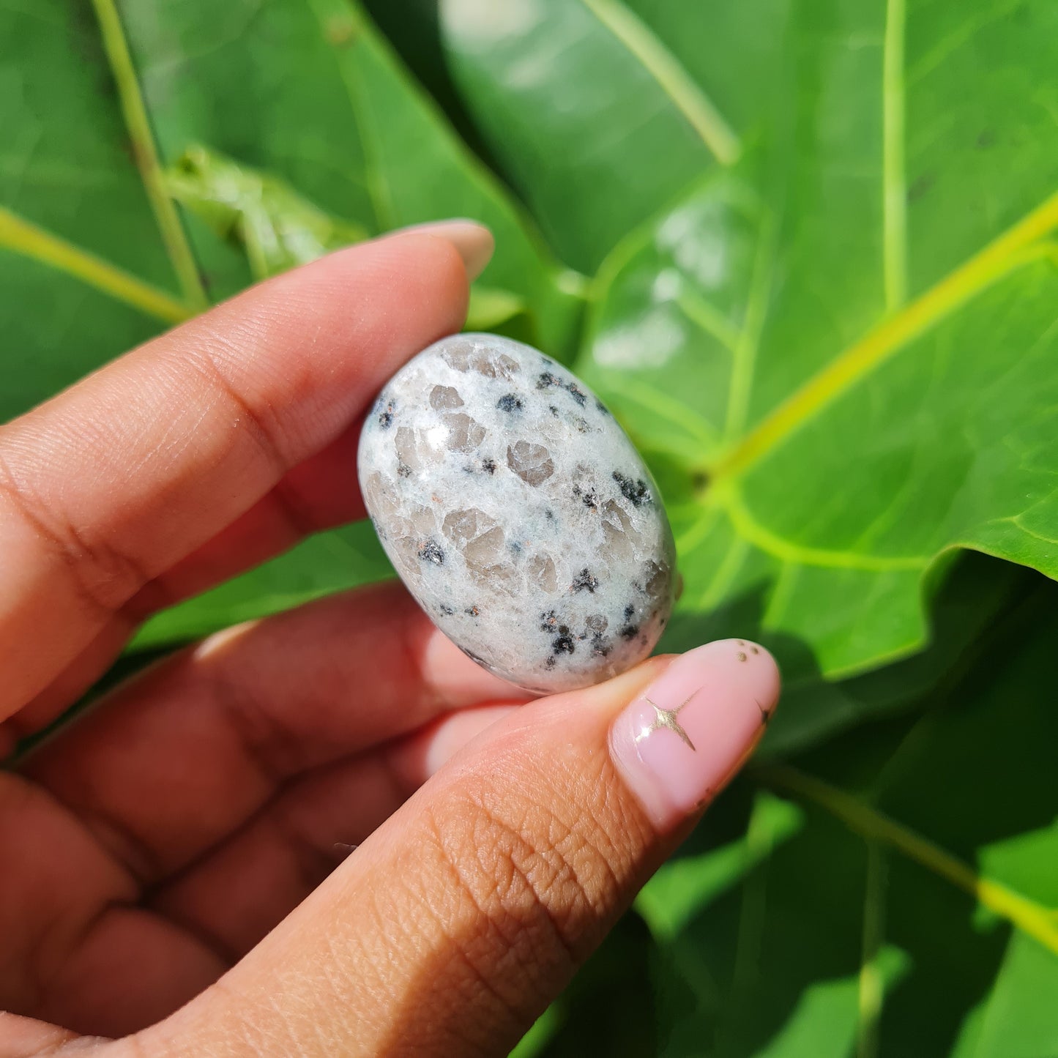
How far into the scene is the oval polished stone at (518, 512), counting from the camera in centimetres? No need to be exact. About 12 centimetres.
The length of the oval polished stone at (518, 512) is what in centimetres? No need to be exact. About 3 centimetres.
